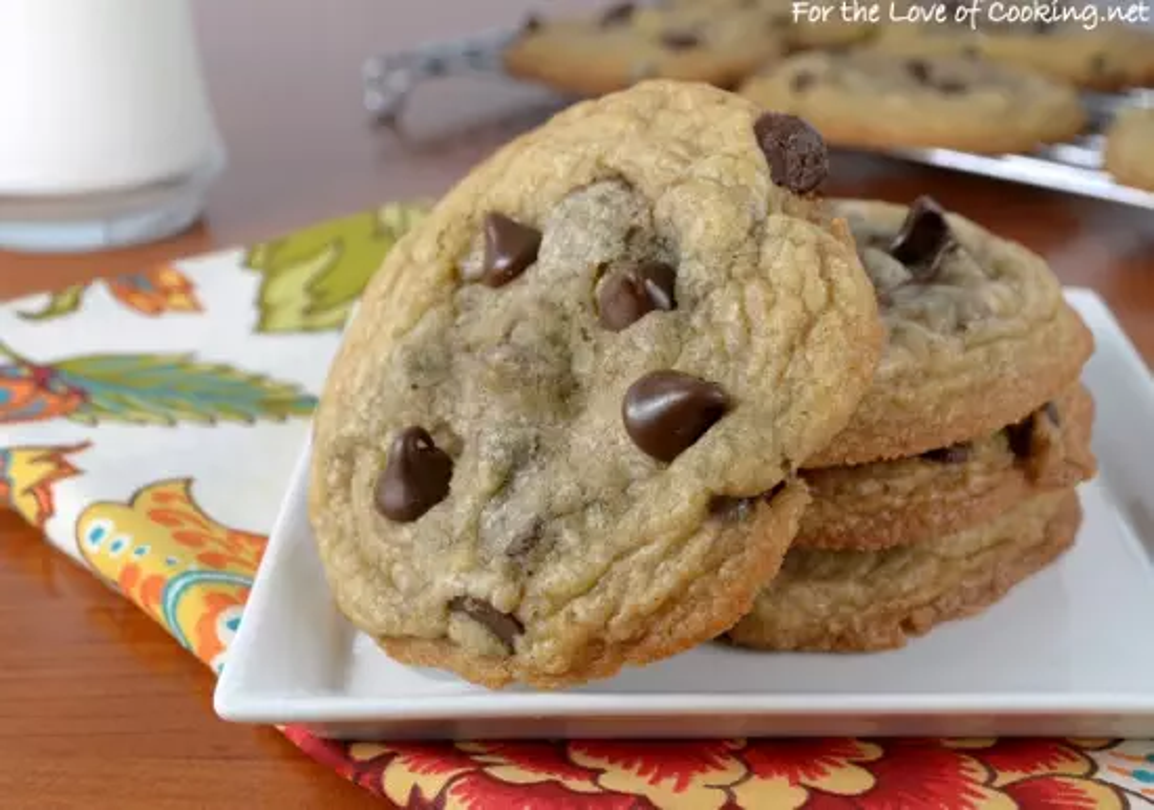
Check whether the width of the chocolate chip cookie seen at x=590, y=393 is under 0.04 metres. Nope.
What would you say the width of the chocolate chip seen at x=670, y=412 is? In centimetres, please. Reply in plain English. The width of the chocolate chip seen at x=670, y=412 is 1.0 centimetres.
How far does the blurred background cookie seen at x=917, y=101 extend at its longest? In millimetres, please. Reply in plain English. The longest side of the blurred background cookie seen at x=917, y=101 is approximately 77 millimetres.
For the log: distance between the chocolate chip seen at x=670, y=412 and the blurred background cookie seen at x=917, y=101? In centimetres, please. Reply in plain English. Taking depth into account, the chocolate chip seen at x=670, y=412 and the blurred background cookie seen at x=917, y=101 are 23.3 centimetres apart.
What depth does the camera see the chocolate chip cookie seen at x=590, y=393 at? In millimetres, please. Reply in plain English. The distance from the camera to the chocolate chip cookie seen at x=590, y=393 is 255 millimetres.
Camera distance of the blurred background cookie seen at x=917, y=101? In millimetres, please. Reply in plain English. In camera coordinates, the blurred background cookie seen at x=917, y=101 has a depth of 453 millimetres.
